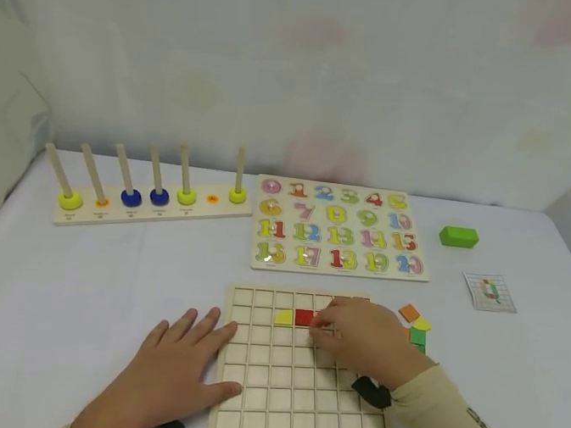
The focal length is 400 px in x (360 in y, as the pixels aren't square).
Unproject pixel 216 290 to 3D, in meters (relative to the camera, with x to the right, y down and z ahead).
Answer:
(-0.099, 0.122, 0.583)

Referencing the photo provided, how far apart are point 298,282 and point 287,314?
0.061 m

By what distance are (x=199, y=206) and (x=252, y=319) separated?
23.7 cm

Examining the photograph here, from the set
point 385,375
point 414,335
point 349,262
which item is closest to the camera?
point 385,375

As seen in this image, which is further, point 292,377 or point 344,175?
point 344,175

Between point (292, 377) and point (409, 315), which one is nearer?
point (292, 377)

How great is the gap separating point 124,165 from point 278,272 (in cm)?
28.5

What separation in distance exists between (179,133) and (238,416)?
1.735ft

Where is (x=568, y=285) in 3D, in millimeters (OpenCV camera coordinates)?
(524, 147, 692)

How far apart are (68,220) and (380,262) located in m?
0.497

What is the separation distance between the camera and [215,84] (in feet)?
2.144

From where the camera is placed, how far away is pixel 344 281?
634 millimetres

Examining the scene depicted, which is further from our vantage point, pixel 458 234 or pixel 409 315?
pixel 458 234

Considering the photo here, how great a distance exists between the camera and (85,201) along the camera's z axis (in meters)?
0.662

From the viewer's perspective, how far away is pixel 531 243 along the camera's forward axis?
75.5 cm

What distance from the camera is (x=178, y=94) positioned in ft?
2.225

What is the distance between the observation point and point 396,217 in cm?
74.9

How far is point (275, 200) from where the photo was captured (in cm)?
72.1

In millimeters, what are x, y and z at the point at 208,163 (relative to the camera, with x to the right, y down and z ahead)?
(-151, -111, 811)

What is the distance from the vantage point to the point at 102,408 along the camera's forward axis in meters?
0.383

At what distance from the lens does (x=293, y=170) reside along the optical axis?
0.795m

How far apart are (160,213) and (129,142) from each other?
0.206m

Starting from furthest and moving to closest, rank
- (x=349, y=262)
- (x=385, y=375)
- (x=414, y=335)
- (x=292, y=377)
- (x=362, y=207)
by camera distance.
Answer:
(x=362, y=207) → (x=349, y=262) → (x=414, y=335) → (x=292, y=377) → (x=385, y=375)
